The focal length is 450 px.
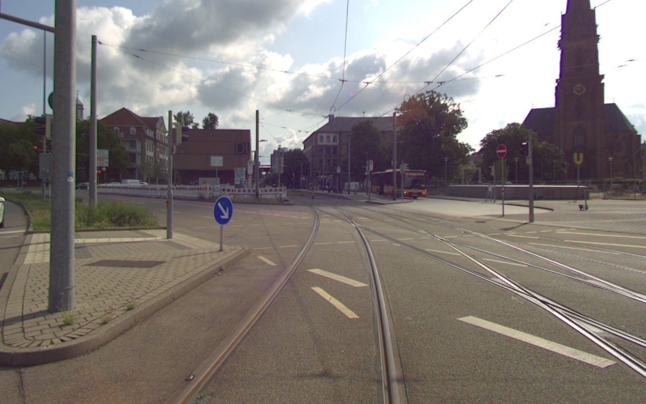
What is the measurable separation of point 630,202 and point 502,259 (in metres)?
47.5

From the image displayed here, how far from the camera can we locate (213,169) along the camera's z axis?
5070cm

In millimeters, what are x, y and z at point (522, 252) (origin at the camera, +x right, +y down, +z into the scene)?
(4484, 1093, 10602)

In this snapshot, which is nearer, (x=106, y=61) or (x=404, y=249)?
(x=106, y=61)

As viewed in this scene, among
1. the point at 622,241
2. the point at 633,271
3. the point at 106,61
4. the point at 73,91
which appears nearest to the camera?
the point at 106,61

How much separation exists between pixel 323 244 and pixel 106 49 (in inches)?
320

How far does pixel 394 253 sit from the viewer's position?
32.4 ft

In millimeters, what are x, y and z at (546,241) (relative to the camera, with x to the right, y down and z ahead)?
(6085, 1010, 12855)

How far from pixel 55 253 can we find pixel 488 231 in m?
13.2

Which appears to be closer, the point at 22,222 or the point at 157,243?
the point at 157,243

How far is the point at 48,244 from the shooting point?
10045mm

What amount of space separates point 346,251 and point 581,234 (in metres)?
8.61

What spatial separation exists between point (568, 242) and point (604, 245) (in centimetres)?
78

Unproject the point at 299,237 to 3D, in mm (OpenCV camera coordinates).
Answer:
(-665, 971, 12572)

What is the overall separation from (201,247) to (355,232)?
5.65 meters

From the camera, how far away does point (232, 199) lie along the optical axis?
34319mm

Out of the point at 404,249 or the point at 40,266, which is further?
the point at 404,249

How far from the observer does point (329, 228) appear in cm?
1562

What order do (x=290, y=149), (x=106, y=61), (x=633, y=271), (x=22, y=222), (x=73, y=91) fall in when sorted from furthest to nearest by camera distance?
(x=290, y=149)
(x=22, y=222)
(x=73, y=91)
(x=633, y=271)
(x=106, y=61)

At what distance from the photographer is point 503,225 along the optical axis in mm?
17848

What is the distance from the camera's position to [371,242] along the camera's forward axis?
11.6 metres

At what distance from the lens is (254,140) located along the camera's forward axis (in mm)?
51342

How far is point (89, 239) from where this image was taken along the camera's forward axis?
10.6 metres
